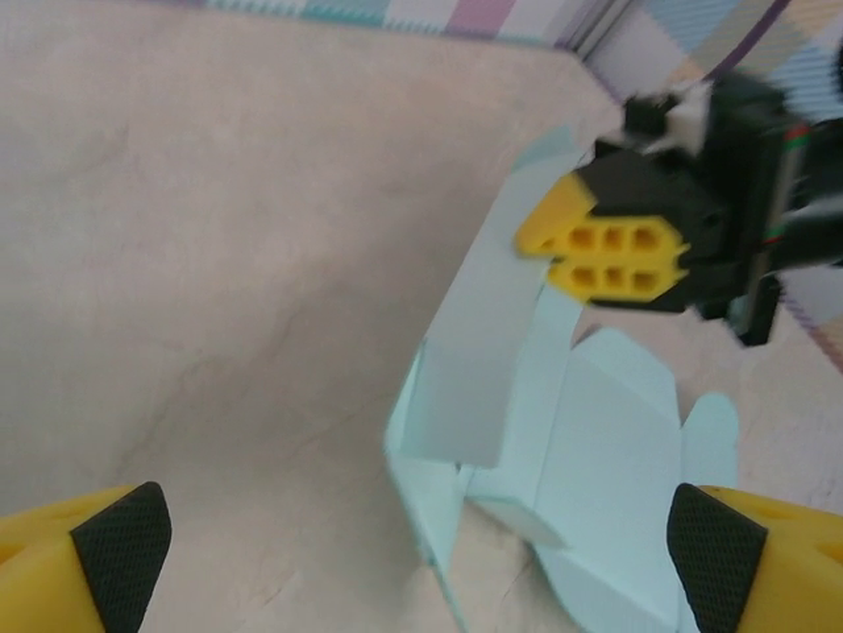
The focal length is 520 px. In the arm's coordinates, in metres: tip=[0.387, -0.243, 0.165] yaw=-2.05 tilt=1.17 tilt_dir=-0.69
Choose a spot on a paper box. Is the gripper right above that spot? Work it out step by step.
Paper box: at (580, 450)
Where the gripper would land: (249, 622)
Gap right in the image ~ 0.180 m
Gap up in the image ~ 0.101 m
Image right, in the arm's axes = (cos(yaw), sin(yaw)) = (cos(-2.05), sin(-2.05)) = (-0.461, -0.887)
Image up, in the arm's axes = (-sin(yaw), cos(yaw)) = (0.887, -0.461)
Move = gap right * image right + gap up * image up = 0.180 * (-0.461, -0.887) + 0.101 * (0.887, -0.461) = (0.007, -0.206) m
New position = tip + move = (0.387, -0.243) + (0.007, -0.206) = (0.394, -0.449) m
Distance to move = sqrt(0.007**2 + (-0.206)**2) = 0.206 m
Lined up (within 0.02 m)? 0.206 >= 0.02, so no
